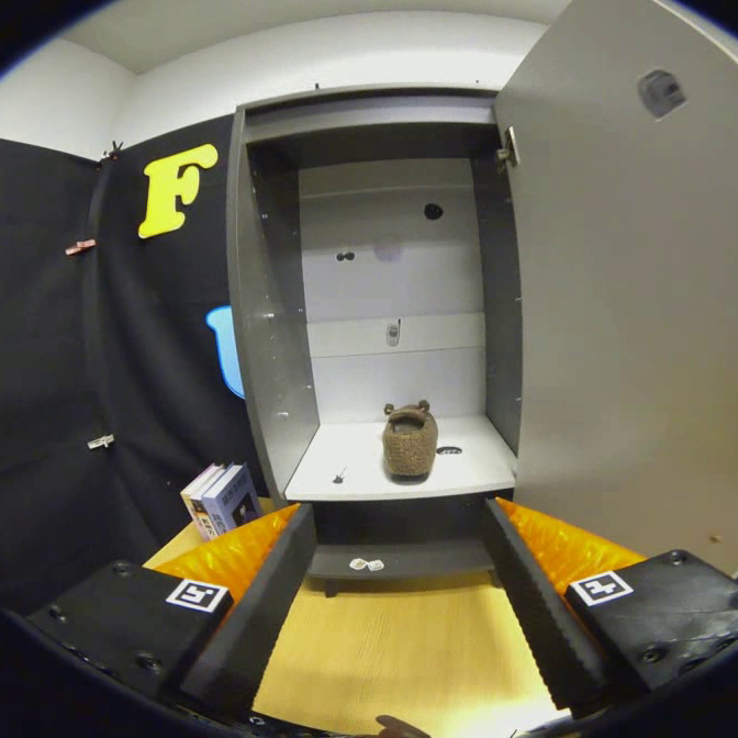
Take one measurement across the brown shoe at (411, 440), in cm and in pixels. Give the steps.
Physical size ≈ 7.6 cm
Edges: (382, 440), (437, 440)
Size in pixels = 437 − 382 = 55 px
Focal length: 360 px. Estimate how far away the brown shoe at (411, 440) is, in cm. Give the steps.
Depth = focal length × physical size / size in pixels = 360 × 7.6 / 55 = 49.7 cm
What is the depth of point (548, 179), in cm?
29.0
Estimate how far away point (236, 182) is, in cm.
34.7
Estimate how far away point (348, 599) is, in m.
0.524
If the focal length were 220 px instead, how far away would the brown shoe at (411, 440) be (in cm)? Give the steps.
Depth = focal length × physical size / size in pixels = 220 × 7.6 / 55 = 30.4 cm
